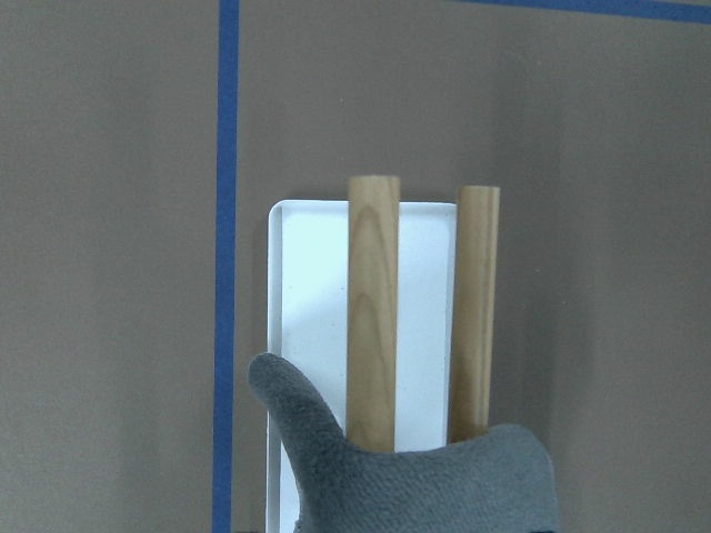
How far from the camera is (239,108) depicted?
266 millimetres

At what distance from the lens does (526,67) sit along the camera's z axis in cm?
28.1

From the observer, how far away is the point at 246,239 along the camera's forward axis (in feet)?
0.888

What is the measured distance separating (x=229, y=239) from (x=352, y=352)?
0.475 ft

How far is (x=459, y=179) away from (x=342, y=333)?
105 millimetres

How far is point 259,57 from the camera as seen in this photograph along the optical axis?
0.265 m

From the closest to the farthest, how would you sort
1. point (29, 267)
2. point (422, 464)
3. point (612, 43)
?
point (422, 464) → point (29, 267) → point (612, 43)

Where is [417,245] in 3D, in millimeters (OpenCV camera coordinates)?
(33, -13, 279)

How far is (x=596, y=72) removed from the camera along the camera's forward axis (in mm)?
285

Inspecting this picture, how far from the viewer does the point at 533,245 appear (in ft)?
0.946

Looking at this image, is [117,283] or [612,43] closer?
[117,283]

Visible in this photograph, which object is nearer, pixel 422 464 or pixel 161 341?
pixel 422 464

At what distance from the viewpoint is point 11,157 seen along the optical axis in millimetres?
255

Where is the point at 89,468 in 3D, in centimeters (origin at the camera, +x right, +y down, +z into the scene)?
(-14.0, 10.4, 27.0)

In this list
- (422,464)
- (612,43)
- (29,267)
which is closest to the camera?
(422,464)

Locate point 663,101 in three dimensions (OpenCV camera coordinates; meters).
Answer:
(0.174, -0.095, 0.291)

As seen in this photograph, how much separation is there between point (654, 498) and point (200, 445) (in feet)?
0.875

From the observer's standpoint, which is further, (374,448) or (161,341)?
(161,341)

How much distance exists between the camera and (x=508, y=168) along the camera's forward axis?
0.284m

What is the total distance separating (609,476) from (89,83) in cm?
35.7

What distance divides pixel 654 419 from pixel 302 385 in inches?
9.10

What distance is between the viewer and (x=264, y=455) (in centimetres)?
28.0

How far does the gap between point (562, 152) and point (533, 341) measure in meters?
0.107
